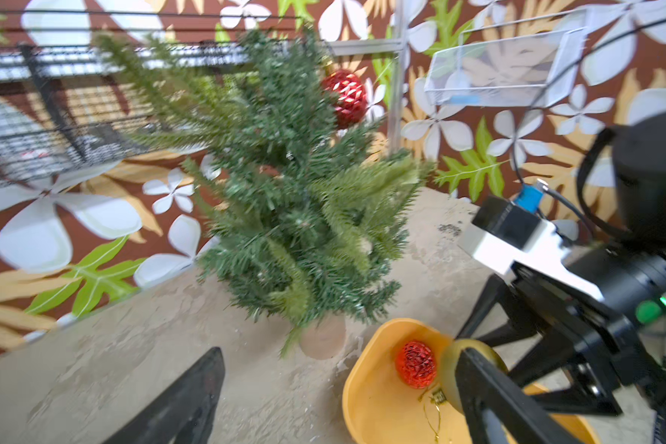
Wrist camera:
(1) on the wrist cam picture how far up or down is the tray near (373,403) from where the fingers aim
Report lengths in millimetres. Answer in JSON. Positive means down.
Solution: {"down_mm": 268}
(2) Please give the three-axis offset from the jaws to the red bauble near (344,99). Report lengths in millimetres. Answer in JSON. Use signs: + is right and down and forward.
Solution: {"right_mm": 2, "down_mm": -75, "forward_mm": 202}
(3) How far ahead of the fingertips is the tray near (373,403), measured along the gripper's pointing direction? Report lengths in millimetres. Answer in JSON.
Solution: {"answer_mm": 135}
(4) How far is the tree near (295,199) beyond where the jaws currently end, along the gripper axis? Report lengths in millimetres. Answer in JSON.
Solution: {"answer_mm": 157}
(5) The tree near (295,199), left or right of the fingertips, and how much? Report lengths in millimetres. Answer in JSON. Count right as positive.
Solution: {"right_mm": -44}
